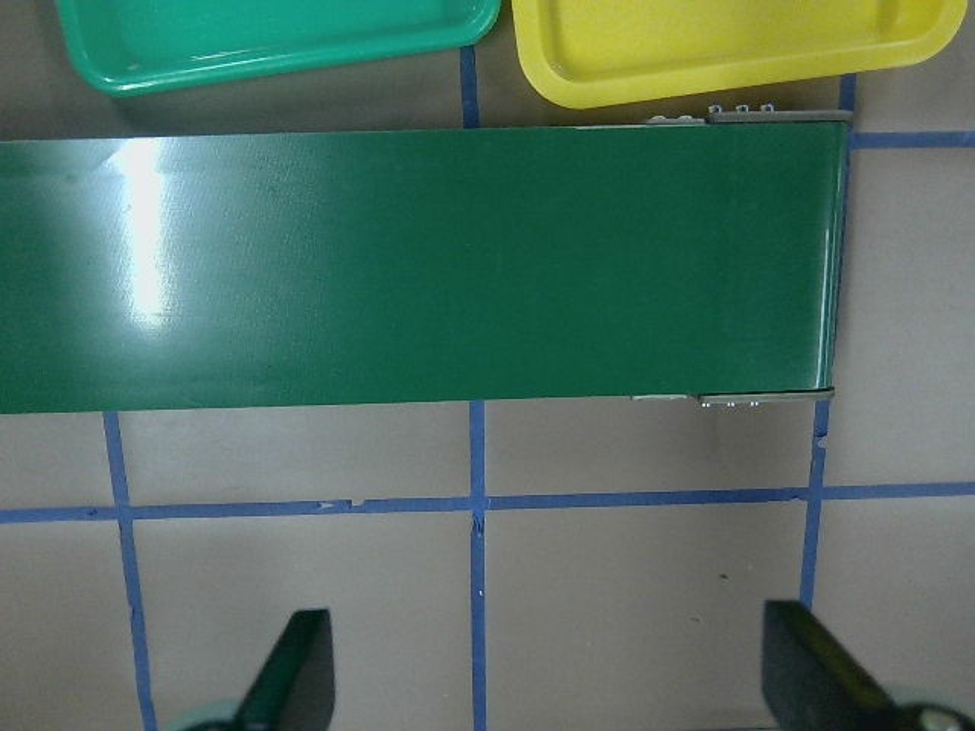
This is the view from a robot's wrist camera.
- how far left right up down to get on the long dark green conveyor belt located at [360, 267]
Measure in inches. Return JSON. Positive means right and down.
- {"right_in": -3.3, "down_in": -3.4}
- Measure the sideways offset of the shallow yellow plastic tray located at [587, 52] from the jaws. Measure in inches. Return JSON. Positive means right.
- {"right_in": 1.8}
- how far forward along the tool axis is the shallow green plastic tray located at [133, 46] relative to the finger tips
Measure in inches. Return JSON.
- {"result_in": 11.5}
